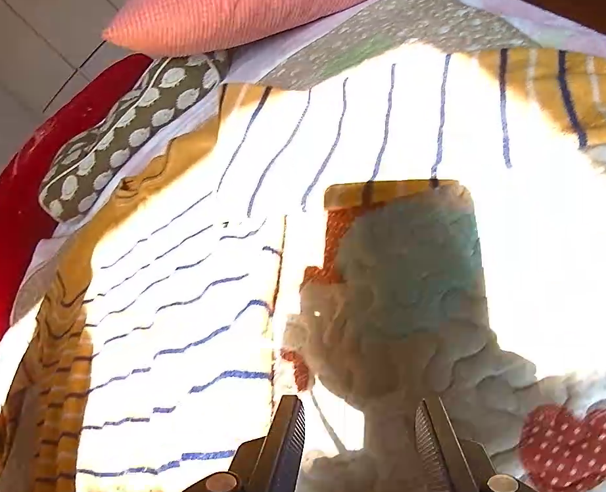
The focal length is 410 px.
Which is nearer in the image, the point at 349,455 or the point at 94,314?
the point at 349,455

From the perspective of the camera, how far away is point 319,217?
0.27 meters

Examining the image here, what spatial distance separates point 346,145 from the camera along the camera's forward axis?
290 millimetres

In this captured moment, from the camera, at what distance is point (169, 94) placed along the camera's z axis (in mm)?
597

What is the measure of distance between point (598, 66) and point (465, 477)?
0.25 metres

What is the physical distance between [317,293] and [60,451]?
29.9 cm

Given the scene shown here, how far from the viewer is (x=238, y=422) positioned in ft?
0.64

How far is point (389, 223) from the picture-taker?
0.746ft

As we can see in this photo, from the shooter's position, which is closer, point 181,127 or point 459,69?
point 459,69

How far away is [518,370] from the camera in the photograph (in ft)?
0.47

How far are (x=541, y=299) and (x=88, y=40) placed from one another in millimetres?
2367

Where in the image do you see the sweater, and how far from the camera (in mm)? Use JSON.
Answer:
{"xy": [182, 309], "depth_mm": 287}

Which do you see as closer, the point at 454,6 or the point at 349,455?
the point at 349,455

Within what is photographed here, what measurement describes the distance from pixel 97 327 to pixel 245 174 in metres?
0.21

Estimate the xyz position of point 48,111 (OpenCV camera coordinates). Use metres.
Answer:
(-1.581, -0.870, 2.032)

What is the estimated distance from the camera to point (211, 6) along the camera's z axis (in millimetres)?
422

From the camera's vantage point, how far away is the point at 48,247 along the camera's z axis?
2.184 ft

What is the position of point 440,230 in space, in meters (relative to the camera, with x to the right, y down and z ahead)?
(0.072, -0.009, 0.203)
